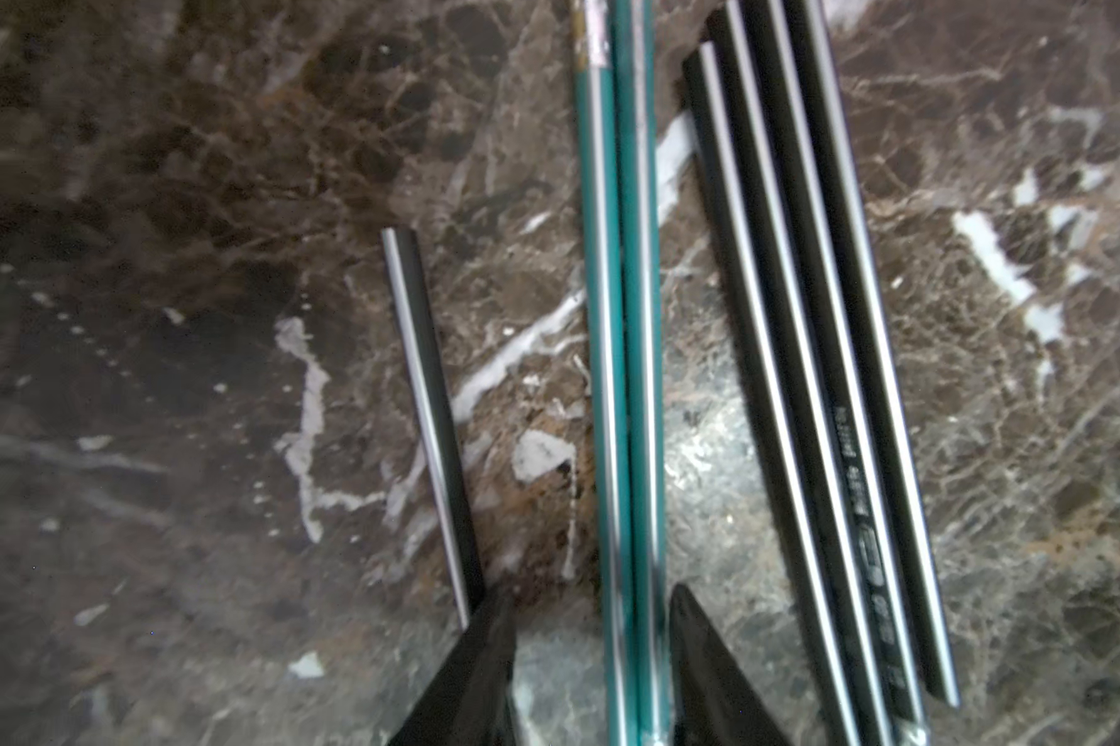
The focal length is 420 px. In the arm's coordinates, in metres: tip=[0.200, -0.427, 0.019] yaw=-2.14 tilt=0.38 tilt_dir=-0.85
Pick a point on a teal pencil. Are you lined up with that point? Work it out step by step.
Teal pencil: at (592, 59)
Spot straight below the gripper: (587, 594)
Error right in the picture ≈ 0.000 m
Error up in the picture ≈ 0.108 m
Picture right, in the arm's axes = (cos(yaw), sin(yaw)) = (cos(-2.14), sin(-2.14)) = (-0.539, -0.842)
Picture up, in the arm's axes = (-sin(yaw), cos(yaw)) = (0.842, -0.539)
Move = error right · picture right + error up · picture up = 0.000 · (-0.539, -0.842) + 0.108 · (0.842, -0.539) = (0.091, -0.058) m
Goal = tip + move = (0.200, -0.427) + (0.091, -0.058) = (0.291, -0.485) m
Distance to move = √(0.091² + (-0.058)²) = 0.108 m
Lined up (within 0.02 m)? 0.108 ≥ 0.02, so no
